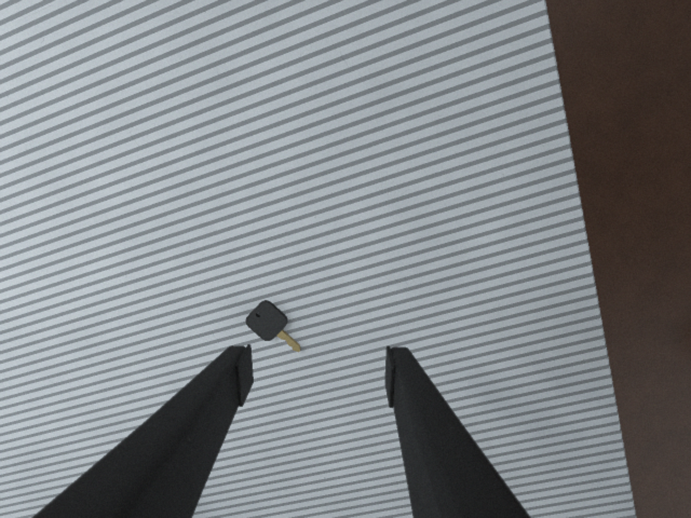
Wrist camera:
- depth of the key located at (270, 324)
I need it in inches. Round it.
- about 10 in
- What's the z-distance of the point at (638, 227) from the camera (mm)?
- about 921 mm
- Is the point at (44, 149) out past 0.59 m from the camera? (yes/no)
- no
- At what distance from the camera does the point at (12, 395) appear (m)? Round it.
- about 0.29 m
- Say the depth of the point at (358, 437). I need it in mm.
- about 269 mm
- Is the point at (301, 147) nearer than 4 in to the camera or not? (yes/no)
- no
